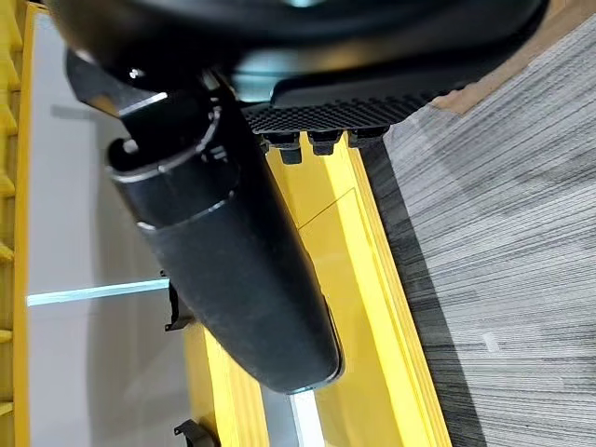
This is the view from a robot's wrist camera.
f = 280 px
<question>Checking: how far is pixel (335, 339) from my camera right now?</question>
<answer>About 12.6 centimetres</answer>
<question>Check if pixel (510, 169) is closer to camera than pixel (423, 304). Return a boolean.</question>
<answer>True</answer>
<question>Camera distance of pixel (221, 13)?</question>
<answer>About 4.6 centimetres</answer>
